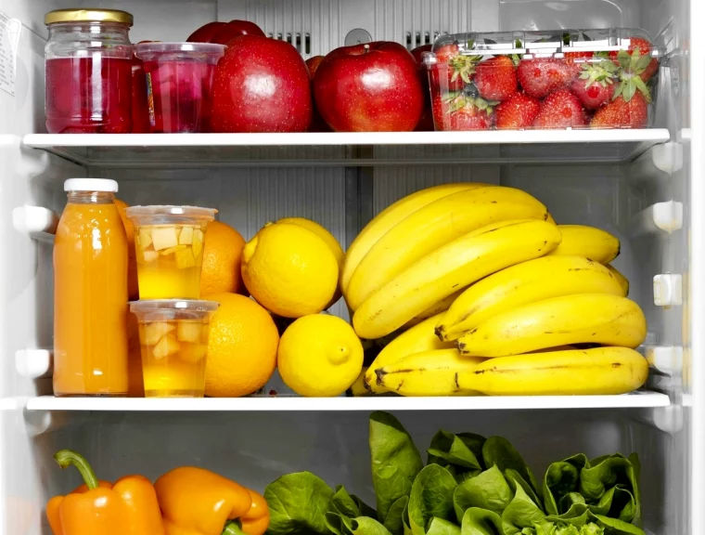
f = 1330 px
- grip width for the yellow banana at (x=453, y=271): 3.6 cm
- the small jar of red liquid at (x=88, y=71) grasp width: 6.7 cm
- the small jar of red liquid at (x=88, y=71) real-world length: 9.7 cm
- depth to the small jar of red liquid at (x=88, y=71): 104.0 cm
